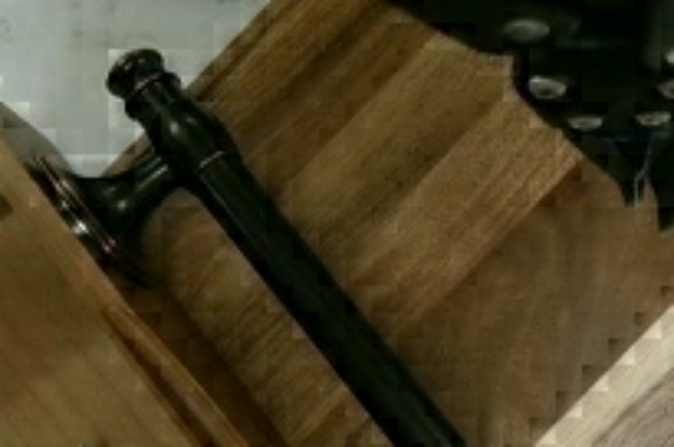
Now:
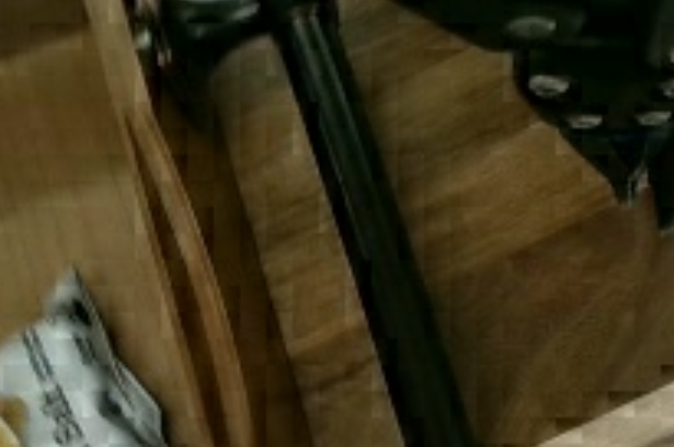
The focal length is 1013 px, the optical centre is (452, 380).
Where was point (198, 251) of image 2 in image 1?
[208, 407]
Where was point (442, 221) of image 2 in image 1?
[378, 286]
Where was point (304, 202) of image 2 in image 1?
[252, 309]
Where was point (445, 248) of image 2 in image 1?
[390, 308]
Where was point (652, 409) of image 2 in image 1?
[612, 386]
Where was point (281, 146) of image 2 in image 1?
[213, 265]
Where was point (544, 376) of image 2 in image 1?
[515, 388]
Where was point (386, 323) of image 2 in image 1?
[387, 408]
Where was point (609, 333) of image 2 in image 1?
[555, 333]
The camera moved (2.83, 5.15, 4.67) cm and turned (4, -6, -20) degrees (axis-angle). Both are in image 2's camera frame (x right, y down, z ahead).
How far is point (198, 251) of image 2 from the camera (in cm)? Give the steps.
Same point in image 1: (208, 407)
Lens distortion: small
Corrected for the turn = (208, 407) rotated by (-4, 6, 20) degrees = (309, 410)
Shift in y = 410 - 251 = 159 px
Pixels from centre = 410 - 380 = 30 px
Depth = (focal length * move down - pixels from centre * move ahead) / shift = (1013 * 5.15 - 30 * 4.67) / 159 = (5216.95 - 140.1) / 159 = 5076.85 / 159 = 31.9 cm
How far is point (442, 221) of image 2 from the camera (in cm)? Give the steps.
Same point in image 1: (378, 286)
Lens distortion: small
Corrected for the turn = (378, 286) rotated by (-4, 6, 20) degrees = (506, 354)
Shift in y = 354 - 221 = 133 px
Pixels from centre = 354 - 380 = -26 px
Depth = (focal length * move down - pixels from centre * move ahead) / shift = (1013 * 5.15 - (-26) * 4.67) / 133 = (5216.95 - (-121.42)) / 133 = 5338.37 / 133 = 40.1 cm
